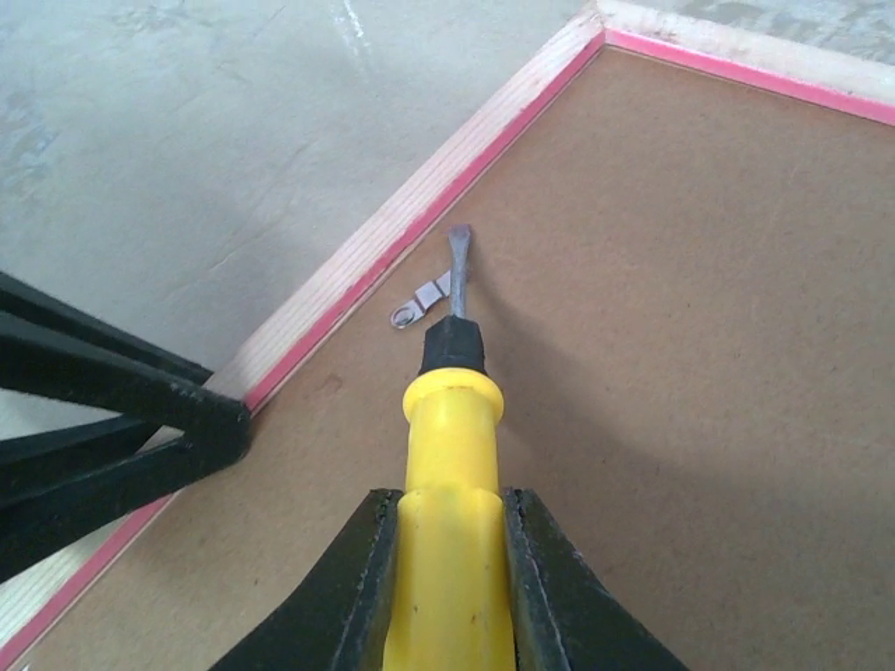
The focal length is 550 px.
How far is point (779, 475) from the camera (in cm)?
10.8
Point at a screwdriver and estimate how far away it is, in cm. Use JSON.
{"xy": [452, 622], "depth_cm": 7.3}
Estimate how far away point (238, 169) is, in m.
0.22
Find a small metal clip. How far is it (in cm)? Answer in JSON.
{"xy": [437, 290], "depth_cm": 15.1}
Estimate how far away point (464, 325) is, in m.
0.12
